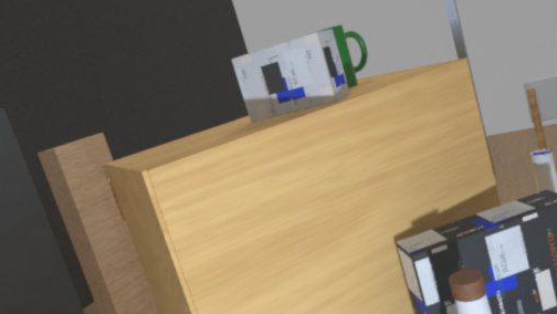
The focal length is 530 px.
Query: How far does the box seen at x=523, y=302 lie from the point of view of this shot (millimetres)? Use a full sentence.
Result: The box seen at x=523, y=302 sits 601mm from the camera.
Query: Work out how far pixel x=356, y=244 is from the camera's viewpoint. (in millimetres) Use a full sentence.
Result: The estimated depth of pixel x=356, y=244 from the camera is 627mm.
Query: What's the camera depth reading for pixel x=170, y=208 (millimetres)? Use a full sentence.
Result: Looking through the camera, pixel x=170, y=208 is about 529mm away.
